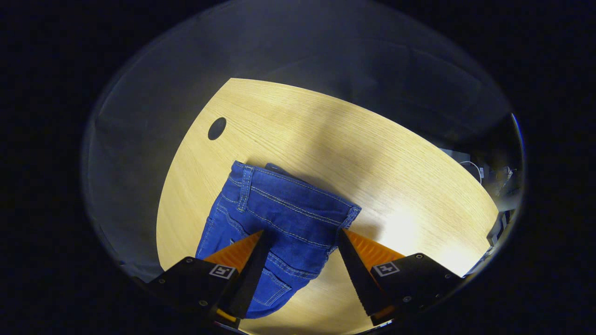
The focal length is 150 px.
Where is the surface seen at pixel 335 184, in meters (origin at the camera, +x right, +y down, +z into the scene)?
(0.039, 0.017, 0.156)

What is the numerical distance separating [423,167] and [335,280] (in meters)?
0.17

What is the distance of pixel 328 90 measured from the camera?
454 mm

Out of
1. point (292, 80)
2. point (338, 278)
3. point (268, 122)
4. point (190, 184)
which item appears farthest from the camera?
point (292, 80)

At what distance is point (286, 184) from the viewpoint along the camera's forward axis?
158 millimetres

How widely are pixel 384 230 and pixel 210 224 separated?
234 millimetres

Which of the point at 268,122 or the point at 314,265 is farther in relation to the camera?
the point at 268,122

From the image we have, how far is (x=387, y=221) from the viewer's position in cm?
12.7

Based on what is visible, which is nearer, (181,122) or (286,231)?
(286,231)

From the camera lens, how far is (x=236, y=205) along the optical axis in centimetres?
17.4

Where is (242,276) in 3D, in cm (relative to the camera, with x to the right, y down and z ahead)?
(-3.4, 7.2, 6.3)

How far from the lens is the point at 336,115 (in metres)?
0.17

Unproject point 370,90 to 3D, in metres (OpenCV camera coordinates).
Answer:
(0.283, -0.365, 0.457)

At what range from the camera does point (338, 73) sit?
0.39 metres

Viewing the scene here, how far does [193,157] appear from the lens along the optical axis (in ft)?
0.87

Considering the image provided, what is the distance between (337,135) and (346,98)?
1.464 ft

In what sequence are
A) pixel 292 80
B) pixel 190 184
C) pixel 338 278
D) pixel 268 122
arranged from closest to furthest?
pixel 338 278 → pixel 268 122 → pixel 190 184 → pixel 292 80

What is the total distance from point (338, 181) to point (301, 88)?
17.8 cm

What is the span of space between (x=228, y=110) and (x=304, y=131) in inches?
7.44

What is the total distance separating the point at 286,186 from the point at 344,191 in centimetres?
6.3

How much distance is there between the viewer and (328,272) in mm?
127

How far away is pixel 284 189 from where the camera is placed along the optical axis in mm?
158
